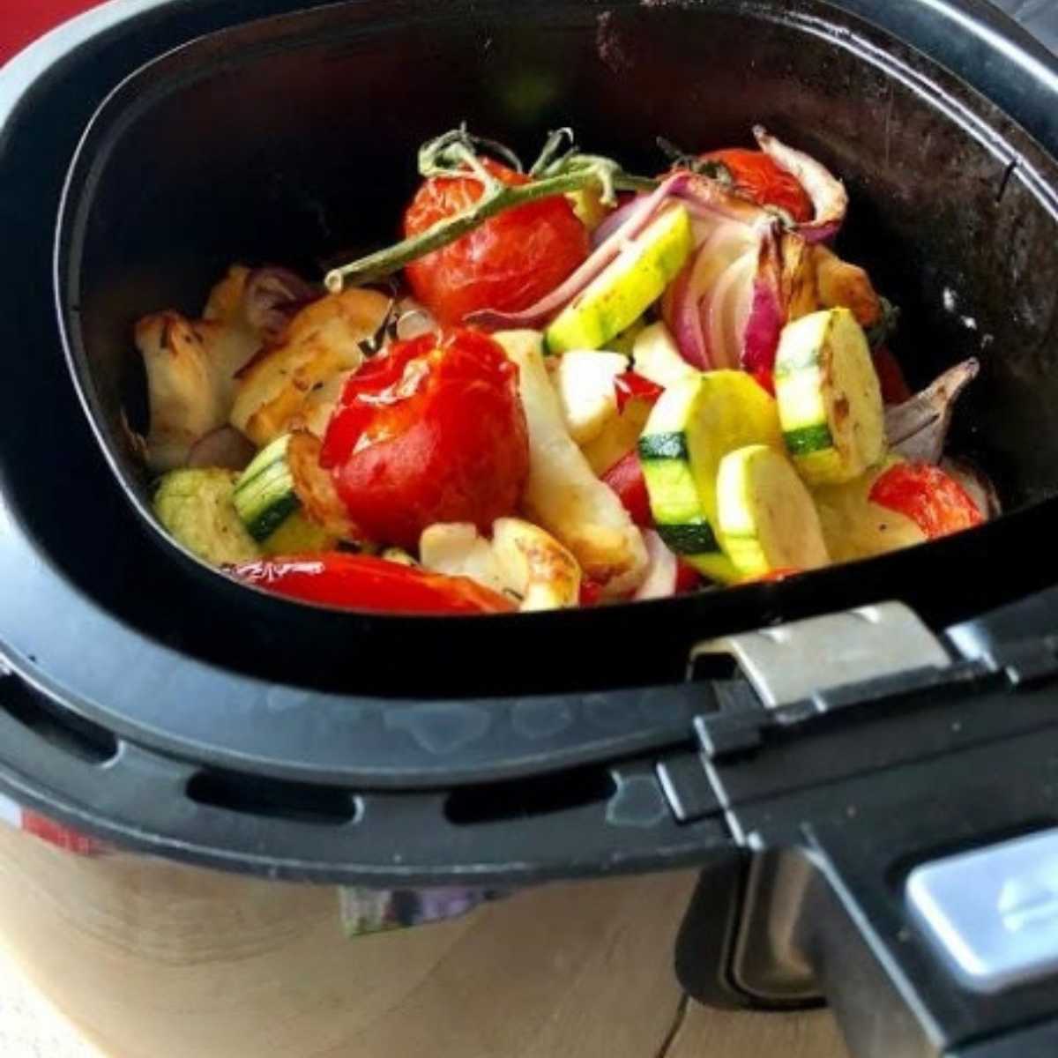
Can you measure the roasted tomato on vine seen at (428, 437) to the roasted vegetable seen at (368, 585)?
4.7 centimetres
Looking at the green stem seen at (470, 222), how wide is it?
0.5 centimetres
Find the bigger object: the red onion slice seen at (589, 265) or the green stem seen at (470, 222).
the green stem
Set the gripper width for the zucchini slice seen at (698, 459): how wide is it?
4.2 centimetres
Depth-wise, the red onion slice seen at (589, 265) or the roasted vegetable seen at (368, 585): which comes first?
the roasted vegetable
